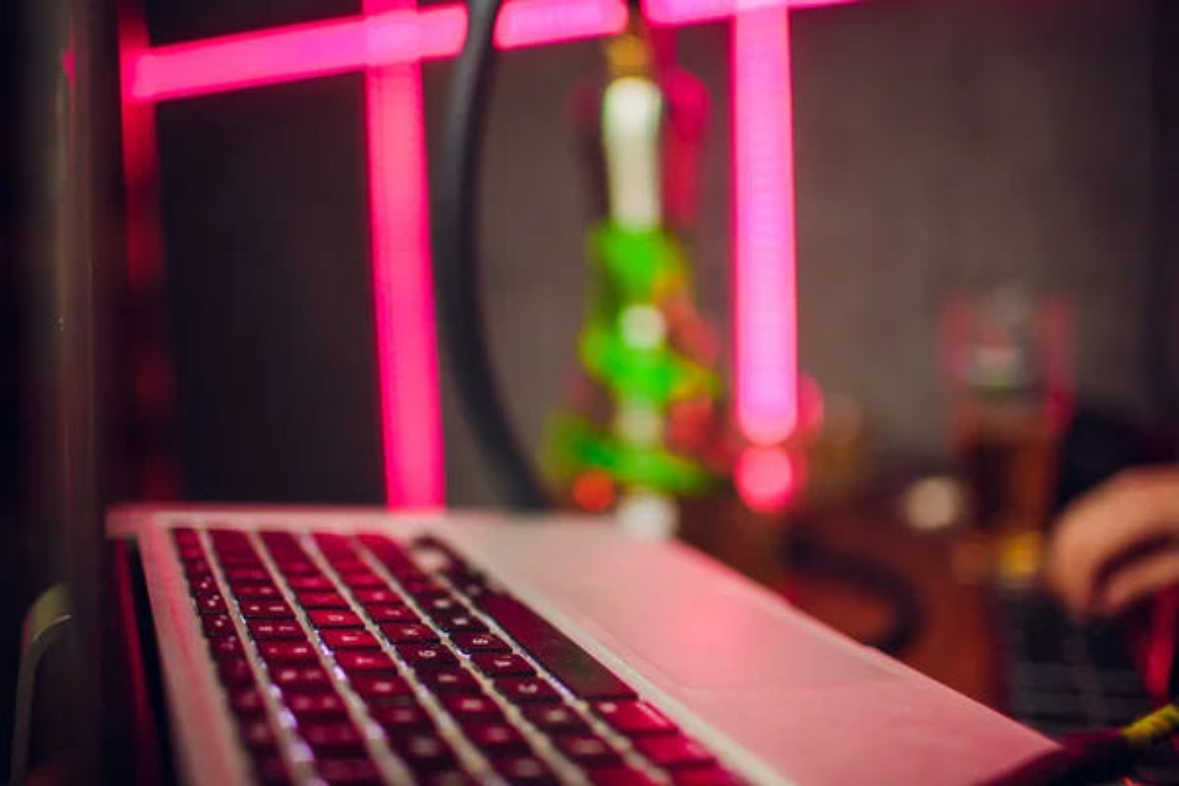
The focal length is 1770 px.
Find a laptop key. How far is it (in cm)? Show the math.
Pixel: (555, 651)
Opposite edges: (482, 598), (631, 698)
Span in the image = sqrt((631 - 482)**2 + (698 - 598)**2) = 179 px
Physical span ~ 6.0 cm
Distance = focal length * physical span / span in the image = 1770 * 6.0 / 179 = 59.3 cm
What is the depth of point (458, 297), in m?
0.83
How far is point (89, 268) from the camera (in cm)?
51.4
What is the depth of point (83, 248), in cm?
51.3
